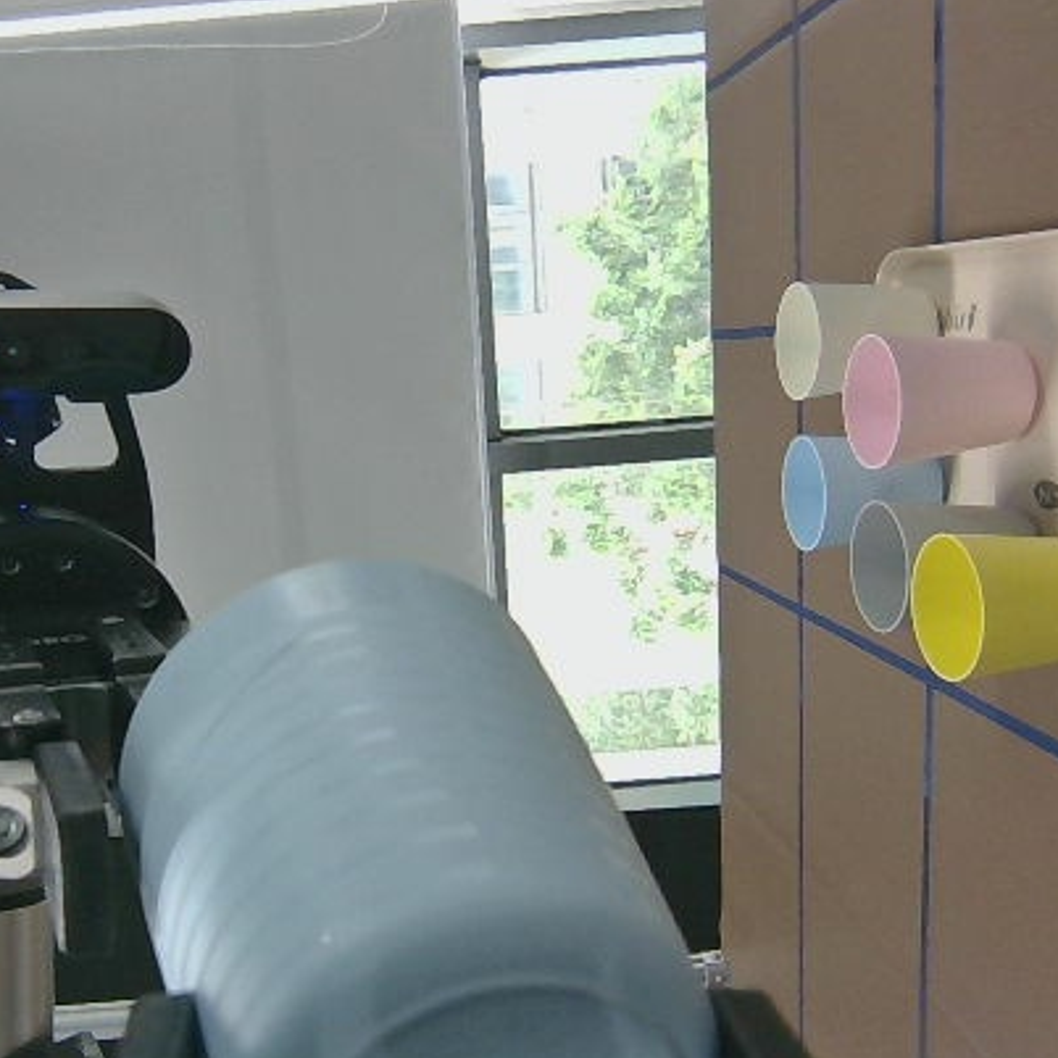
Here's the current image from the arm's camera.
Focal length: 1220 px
Operator: Check whether the IKEA cup at x=925, y=398 measures more than 30 mm from side to side.
(a) Yes (b) No
Robot: a
